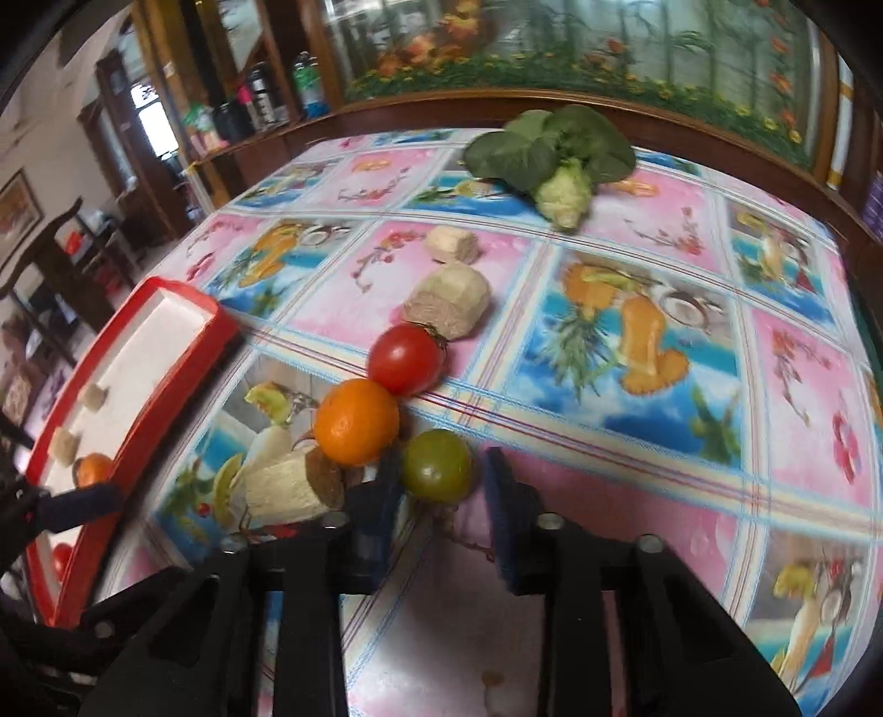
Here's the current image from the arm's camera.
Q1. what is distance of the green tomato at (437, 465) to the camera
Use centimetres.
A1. 10.9

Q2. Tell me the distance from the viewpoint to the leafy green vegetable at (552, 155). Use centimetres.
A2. 19.0

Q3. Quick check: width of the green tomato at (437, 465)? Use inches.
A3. 1.0

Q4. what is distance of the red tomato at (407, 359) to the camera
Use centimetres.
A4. 13.4

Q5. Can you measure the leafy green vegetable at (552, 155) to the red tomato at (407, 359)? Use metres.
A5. 0.177

